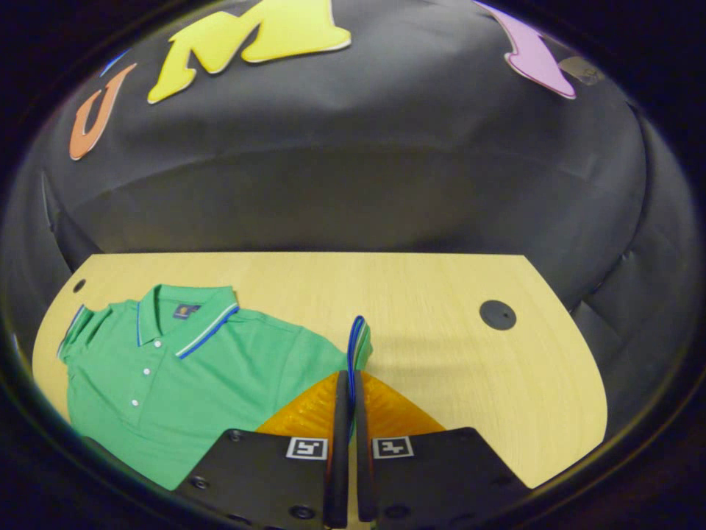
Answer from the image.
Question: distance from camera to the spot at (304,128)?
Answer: Roughly 247 mm from the viewpoint.

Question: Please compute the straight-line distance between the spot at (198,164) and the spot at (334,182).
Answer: That's roughly 216 mm.

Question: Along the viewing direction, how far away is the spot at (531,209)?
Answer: The camera is 301 mm from the spot at (531,209).

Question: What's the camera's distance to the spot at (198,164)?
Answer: It's about 267 mm away.

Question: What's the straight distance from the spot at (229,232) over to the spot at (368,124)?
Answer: My estimate is 291 mm.

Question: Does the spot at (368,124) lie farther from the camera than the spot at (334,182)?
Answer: No.

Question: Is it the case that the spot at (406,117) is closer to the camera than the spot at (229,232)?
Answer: Yes.

